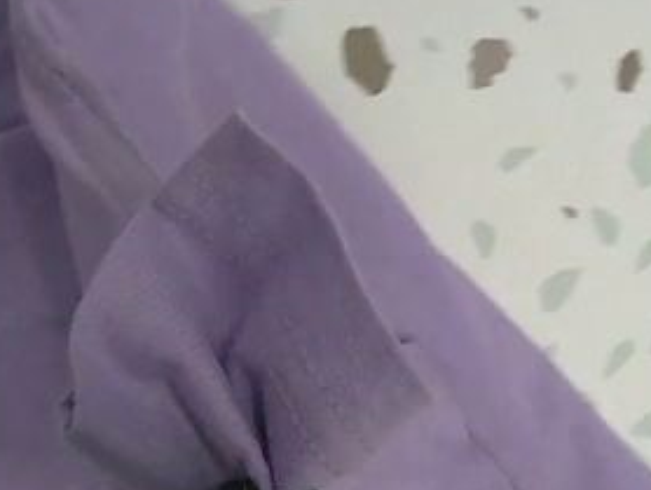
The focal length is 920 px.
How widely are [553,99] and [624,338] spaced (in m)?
0.08

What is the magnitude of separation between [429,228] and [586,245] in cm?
5.5

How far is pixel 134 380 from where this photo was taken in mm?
150

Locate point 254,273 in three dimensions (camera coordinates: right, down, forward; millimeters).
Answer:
(-13, 5, 164)

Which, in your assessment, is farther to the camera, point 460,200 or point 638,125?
point 638,125

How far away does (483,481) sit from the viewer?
0.842 ft

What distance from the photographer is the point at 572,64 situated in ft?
0.94

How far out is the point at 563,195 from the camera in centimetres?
28.5

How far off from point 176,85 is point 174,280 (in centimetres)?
8.6

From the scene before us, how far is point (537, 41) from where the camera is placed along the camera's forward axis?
0.927 feet

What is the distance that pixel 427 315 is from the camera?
0.25 m

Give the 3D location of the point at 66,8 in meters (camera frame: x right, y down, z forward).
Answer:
(-0.060, -0.054, 0.219)

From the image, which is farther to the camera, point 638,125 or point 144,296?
point 638,125

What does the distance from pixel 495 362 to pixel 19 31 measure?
15.2 centimetres

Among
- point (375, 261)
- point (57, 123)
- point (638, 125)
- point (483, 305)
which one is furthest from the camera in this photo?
point (638, 125)

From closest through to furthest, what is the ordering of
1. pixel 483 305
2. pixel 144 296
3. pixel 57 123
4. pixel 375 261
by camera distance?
1. pixel 144 296
2. pixel 57 123
3. pixel 375 261
4. pixel 483 305

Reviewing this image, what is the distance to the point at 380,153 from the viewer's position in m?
0.26

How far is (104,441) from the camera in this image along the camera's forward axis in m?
0.15

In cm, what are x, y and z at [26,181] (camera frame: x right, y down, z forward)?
(-7.3, -1.5, 22.5)

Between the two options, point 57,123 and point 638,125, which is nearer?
point 57,123

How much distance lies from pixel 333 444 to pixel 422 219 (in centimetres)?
12.2

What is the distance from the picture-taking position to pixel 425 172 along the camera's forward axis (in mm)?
269

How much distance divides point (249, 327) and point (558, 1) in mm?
173
